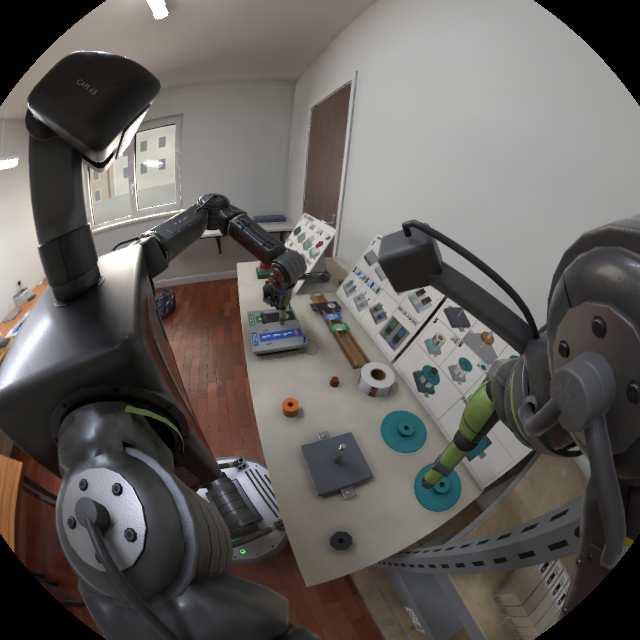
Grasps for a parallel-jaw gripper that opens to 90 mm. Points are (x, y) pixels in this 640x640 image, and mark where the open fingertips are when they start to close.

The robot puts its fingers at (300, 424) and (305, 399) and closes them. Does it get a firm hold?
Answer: No

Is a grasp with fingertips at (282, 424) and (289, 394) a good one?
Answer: Yes

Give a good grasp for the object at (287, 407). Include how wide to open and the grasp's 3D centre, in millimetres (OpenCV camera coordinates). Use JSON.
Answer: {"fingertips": [[278, 409], [303, 409]], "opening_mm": 55, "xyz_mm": [-65, 199, 486]}

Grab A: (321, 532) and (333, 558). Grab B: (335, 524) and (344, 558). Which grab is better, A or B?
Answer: B

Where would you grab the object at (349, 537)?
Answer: [[338, 527], [341, 555]]

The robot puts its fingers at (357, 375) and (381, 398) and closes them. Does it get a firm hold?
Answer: Yes

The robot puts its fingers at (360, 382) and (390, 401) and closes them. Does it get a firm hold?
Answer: No

